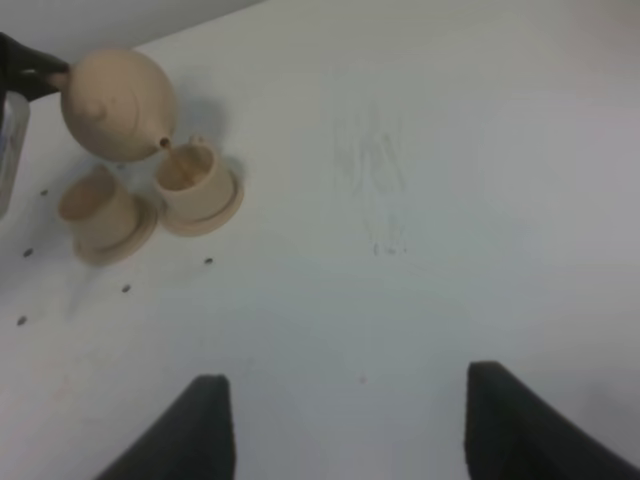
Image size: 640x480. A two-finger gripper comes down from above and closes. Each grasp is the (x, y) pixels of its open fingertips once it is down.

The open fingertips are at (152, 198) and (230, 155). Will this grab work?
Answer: Yes

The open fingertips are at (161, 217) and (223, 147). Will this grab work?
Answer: Yes

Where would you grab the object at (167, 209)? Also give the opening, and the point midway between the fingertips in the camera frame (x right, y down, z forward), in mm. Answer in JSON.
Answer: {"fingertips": [[152, 204], [236, 161]], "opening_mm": 82, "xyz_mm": [-113, -51, 539]}

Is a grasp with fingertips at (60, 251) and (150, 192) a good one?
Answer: Yes

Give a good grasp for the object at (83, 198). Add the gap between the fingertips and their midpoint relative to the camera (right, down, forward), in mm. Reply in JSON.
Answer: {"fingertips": [[53, 234], [151, 200]], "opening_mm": 90, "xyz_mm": [-192, -21, 538]}

